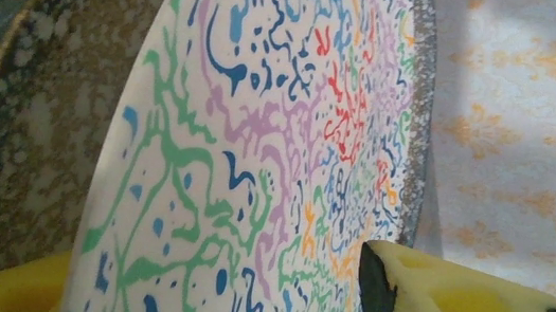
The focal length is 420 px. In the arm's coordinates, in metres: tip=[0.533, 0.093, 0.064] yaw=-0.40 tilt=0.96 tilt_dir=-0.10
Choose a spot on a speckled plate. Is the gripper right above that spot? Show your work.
Speckled plate: pixel (51, 87)
Going straight down, the gripper lands at: (233, 256)
Error right in the picture ≈ -0.024 m
Error up in the picture ≈ 0.041 m
Picture right, in the arm's axes = (cos(yaw), sin(yaw)) = (cos(-0.40), sin(-0.40)) = (0.921, -0.389)
Picture up, in the arm's axes = (-sin(yaw), cos(yaw)) = (0.389, 0.921)
Move = error right × picture right + error up × picture up = -0.024 × (0.921, -0.389) + 0.041 × (0.389, 0.921) = (-0.006, 0.047) m
Goal = tip + move = (0.533, 0.093) + (-0.006, 0.047) = (0.527, 0.140) m
Length of the move = √((-0.006)² + 0.047²) = 0.047 m
Lined up (within 0.02 m)? 0.047 ≥ 0.02, so no
